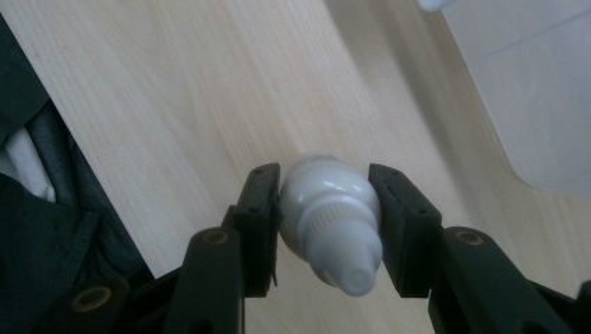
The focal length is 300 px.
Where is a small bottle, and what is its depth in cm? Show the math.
Pixel: (329, 203)
Opposite edges: (282, 224), (377, 224)
Apparent size = 377 - 282 = 95 px
True size: about 2.6 cm
Depth = focal length * true size / apparent size = 300 * 2.6 / 95 = 8.2 cm
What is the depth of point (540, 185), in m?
0.180
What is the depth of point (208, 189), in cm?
17.2
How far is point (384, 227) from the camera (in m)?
0.087
